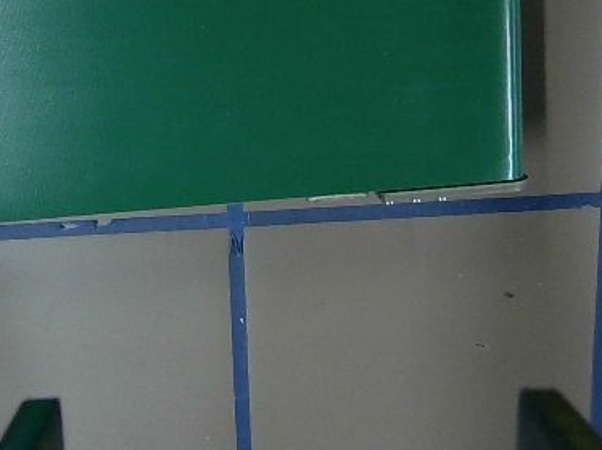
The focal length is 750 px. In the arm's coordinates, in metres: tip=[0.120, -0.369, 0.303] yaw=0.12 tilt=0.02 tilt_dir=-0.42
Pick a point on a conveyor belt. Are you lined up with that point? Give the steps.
Conveyor belt: pixel (113, 60)
Spot straight below the gripper: (248, 197)
Gap right in the image ≈ -0.068 m
Gap up in the image ≈ 0.074 m
Image right, in the arm's axes = (cos(yaw), sin(yaw)) = (cos(0.12), sin(0.12)) = (0.993, 0.120)
Image up, in the arm's axes = (-sin(yaw), cos(yaw)) = (-0.120, 0.993)
Move = gap right × image right + gap up × image up = -0.068 × (0.993, 0.120) + 0.074 × (-0.120, 0.993) = (-0.076, 0.065) m
New position = tip + move = (0.120, -0.369) + (-0.076, 0.065) = (0.044, -0.304) m
Length of the move = √((-0.076)² + 0.065²) = 0.100 m
Lined up (within 0.02 m)? 0.100 ≥ 0.02, so no
